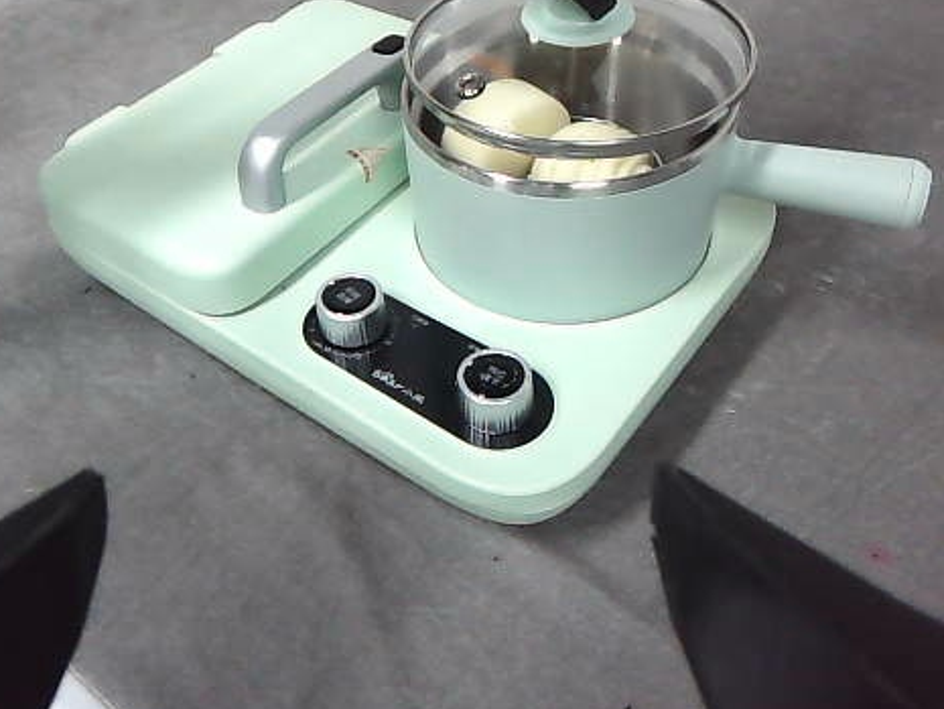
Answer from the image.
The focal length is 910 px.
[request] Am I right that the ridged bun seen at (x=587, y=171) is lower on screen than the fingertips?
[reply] no
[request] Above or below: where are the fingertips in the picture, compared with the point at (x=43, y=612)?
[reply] above
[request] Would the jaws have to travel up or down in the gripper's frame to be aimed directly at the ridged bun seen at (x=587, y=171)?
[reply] down
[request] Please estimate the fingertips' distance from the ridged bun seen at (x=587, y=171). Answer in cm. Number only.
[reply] 29.0
